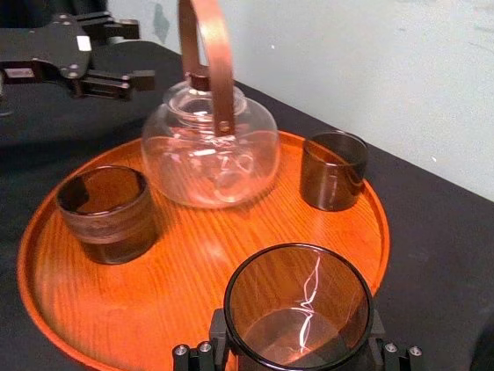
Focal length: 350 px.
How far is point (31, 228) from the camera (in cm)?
30.8
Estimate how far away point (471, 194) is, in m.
0.398
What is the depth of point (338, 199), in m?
0.349
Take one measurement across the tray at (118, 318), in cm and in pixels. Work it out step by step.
True size ≈ 30.1 cm
Edge pixels: (28, 311), (386, 221)
Size in the image = sqrt((386 - 28)^2 + (311 - 221)^2) = 369 px
